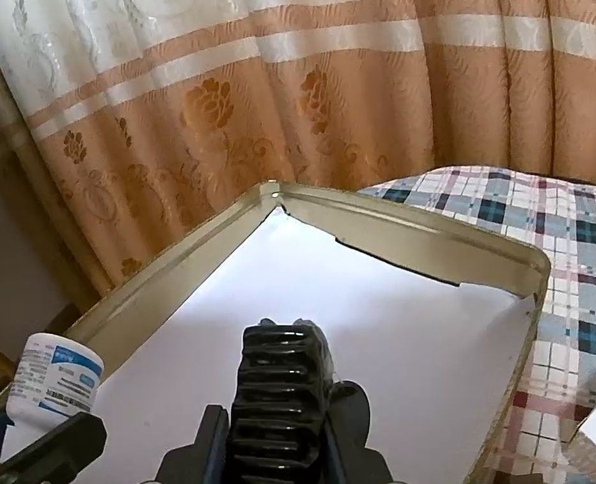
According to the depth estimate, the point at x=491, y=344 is 18.0 cm from the camera.
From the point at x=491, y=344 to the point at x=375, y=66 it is 34.0 cm.
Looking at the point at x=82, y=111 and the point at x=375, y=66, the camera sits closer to the point at x=375, y=66.
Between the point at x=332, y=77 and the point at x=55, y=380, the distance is 44.2 cm.
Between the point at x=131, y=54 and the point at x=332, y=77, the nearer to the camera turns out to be the point at x=332, y=77.
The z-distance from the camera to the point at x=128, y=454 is 16.2 cm.
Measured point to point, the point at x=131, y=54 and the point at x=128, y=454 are 59.3 cm apart.
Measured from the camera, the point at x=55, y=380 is 11.5 cm away.
